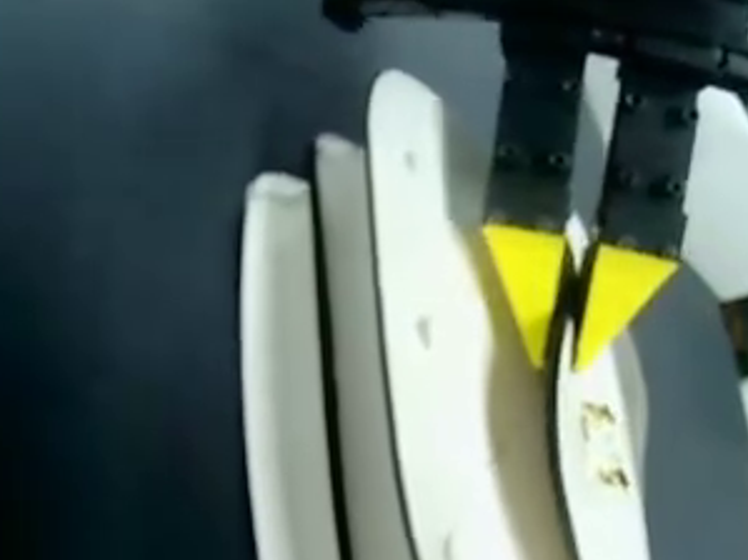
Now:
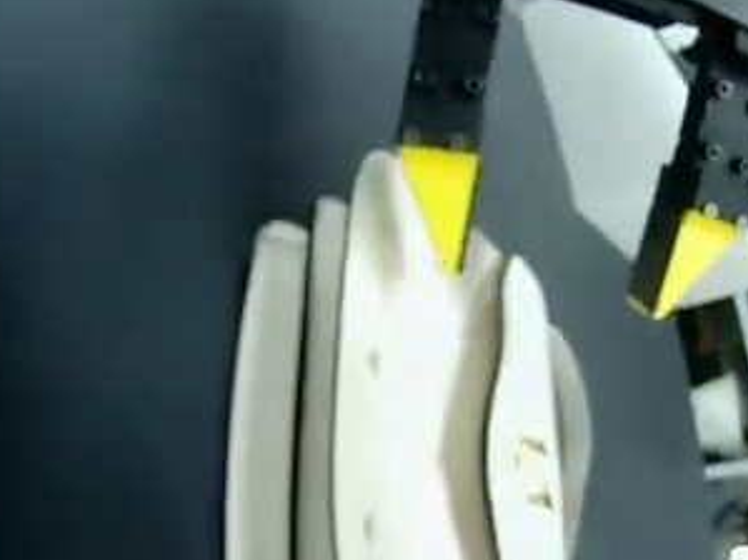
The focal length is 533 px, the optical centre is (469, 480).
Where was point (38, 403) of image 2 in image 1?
[39, 383]
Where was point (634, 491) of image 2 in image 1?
[694, 488]
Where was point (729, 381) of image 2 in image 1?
out of view
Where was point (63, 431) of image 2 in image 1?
[69, 416]
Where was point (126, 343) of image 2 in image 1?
[147, 313]
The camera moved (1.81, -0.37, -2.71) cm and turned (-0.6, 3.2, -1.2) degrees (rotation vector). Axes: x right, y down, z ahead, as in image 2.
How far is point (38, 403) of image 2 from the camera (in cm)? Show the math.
Match in image 1: (39, 383)
Lens distortion: too large to triangulate
Depth ≈ 11.1 cm
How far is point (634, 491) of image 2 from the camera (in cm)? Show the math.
Match in image 1: (694, 488)
Lens distortion: too large to triangulate
Depth ≈ 44.0 cm
